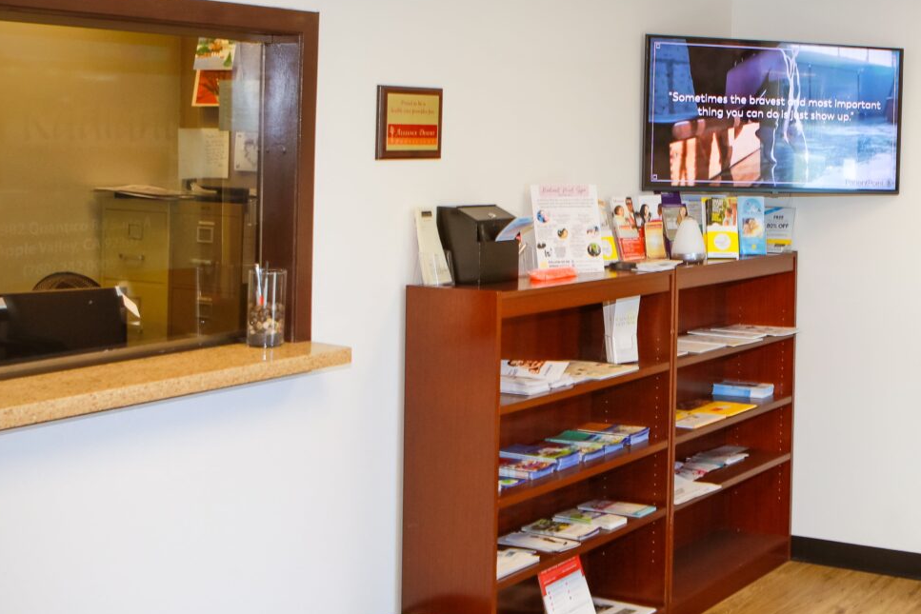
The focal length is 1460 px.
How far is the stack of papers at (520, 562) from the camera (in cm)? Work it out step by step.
Opposite edges: (496, 561), (540, 560)
True size ≈ 13.6 cm
Apparent size = sqrt((540 - 496)^2 + (561 - 560)^2) = 44 px
Depth = focal length * true size / apparent size = 1460 * 13.6 / 44 = 451.3 cm
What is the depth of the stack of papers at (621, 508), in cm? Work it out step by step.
Opposite edges: (582, 503), (653, 512)
True size ≈ 25.3 cm
Apparent size = sqrt((653 - 582)^2 + (512 - 503)^2) = 72 px
Depth = focal length * true size / apparent size = 1460 * 25.3 / 72 = 513.0 cm
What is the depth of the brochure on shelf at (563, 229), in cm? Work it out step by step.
Opposite edges: (580, 184), (580, 274)
True size ≈ 29.8 cm
Apparent size = 274 - 184 = 90 px
Depth = focal length * true size / apparent size = 1460 * 29.8 / 90 = 483.4 cm
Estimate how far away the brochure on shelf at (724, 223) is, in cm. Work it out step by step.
Opposite edges: (720, 196), (722, 259)
True size ≈ 24.7 cm
Apparent size = sqrt((722 - 720)^2 + (259 - 196)^2) = 63 px
Depth = focal length * true size / apparent size = 1460 * 24.7 / 63 = 572.4 cm
